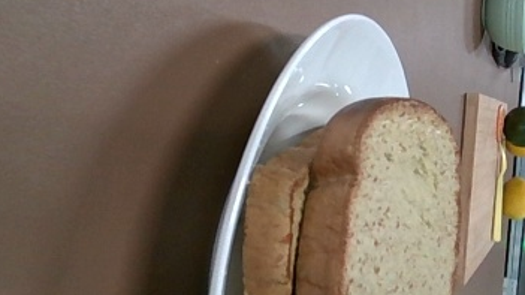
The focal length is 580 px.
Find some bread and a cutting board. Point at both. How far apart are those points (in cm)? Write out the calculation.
Bread: pixel (380, 220), depth ~ 22.2 cm
Cutting board: pixel (479, 165), depth ~ 76.1 cm
Offset across the image ~ 20.0 cm
Depth offset = 76.1 - 22.2 = 53.9 cm
Distance = sqrt(offset across the image**2 + depth offset**2) = sqrt(20.0**2 + 53.9**2) = 57.5 cm
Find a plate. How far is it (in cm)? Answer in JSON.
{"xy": [347, 63], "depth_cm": 27.5}
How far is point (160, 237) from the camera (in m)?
0.192
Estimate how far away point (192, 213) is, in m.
0.207
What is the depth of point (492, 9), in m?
0.777
